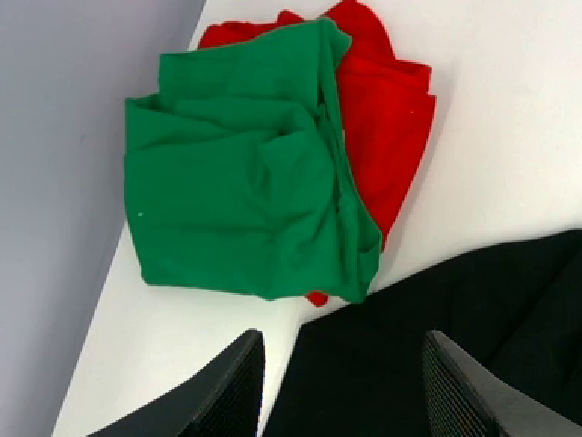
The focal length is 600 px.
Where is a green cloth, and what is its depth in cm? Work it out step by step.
Location: (244, 203)
Endpoints: (225, 48), (265, 297)
Apparent size = √((265 - 225)² + (297 - 48)²) = 252 px
Actual size ≈ 21.2 cm
Distance = focal length · actual size / apparent size = 600 · 21.2 / 252 = 50.5 cm
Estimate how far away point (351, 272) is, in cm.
48.1
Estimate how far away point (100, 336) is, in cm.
56.2
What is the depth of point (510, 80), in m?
0.502
